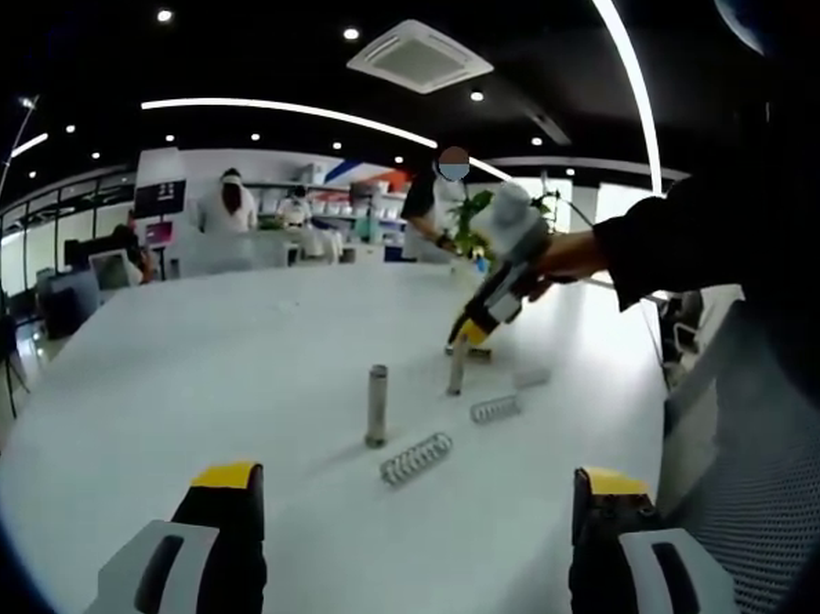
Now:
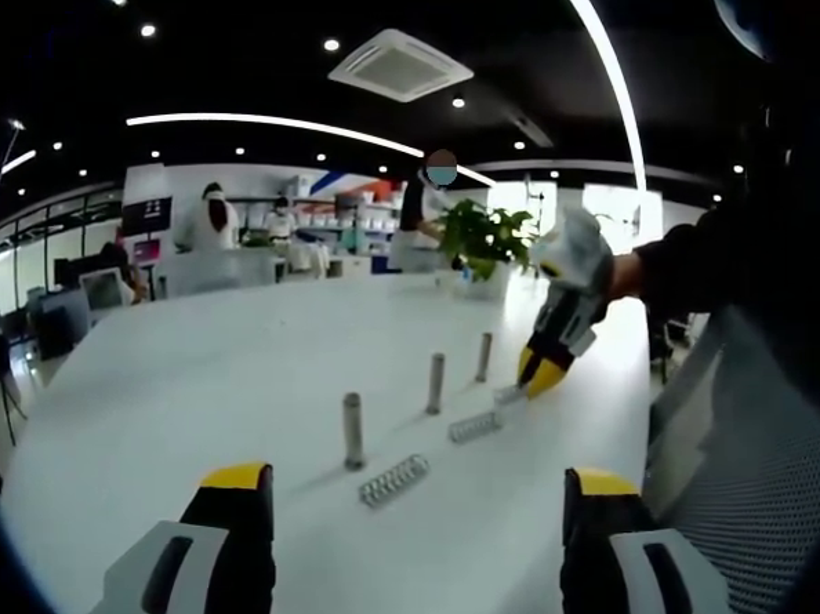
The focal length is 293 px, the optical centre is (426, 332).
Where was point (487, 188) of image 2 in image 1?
[503, 183]
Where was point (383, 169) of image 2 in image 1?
[398, 159]
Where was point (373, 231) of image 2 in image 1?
[387, 220]
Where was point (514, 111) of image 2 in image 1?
[532, 107]
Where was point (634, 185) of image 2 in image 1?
[649, 186]
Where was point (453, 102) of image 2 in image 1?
[471, 96]
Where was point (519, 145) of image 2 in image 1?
[537, 141]
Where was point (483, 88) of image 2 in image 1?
[502, 83]
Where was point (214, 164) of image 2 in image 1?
[229, 150]
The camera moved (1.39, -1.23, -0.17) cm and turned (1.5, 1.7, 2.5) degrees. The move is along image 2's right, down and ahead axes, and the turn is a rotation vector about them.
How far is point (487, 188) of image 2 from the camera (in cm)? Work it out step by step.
Match in image 1: (503, 183)
Lens distortion: too large to triangulate
Estimated depth ≈ 492.2 cm
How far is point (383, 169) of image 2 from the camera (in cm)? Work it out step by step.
Match in image 1: (398, 159)
Lens distortion: too large to triangulate
Estimated depth ≈ 467.6 cm
